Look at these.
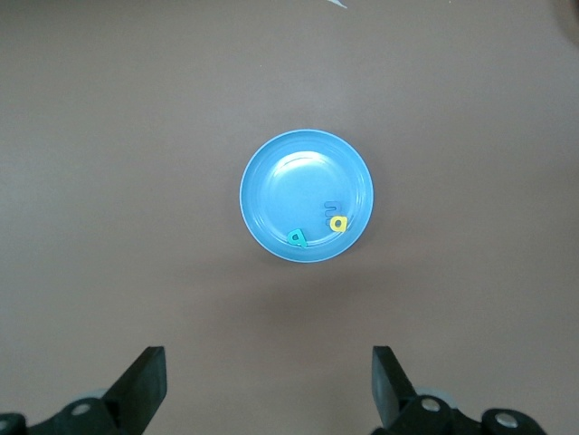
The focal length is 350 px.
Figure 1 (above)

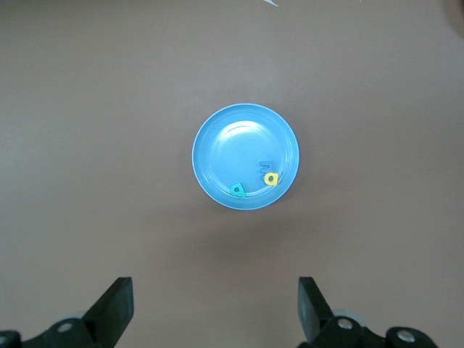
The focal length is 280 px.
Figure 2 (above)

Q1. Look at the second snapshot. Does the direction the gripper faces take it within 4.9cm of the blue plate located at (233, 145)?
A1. No

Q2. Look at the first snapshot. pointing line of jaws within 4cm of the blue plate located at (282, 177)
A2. No

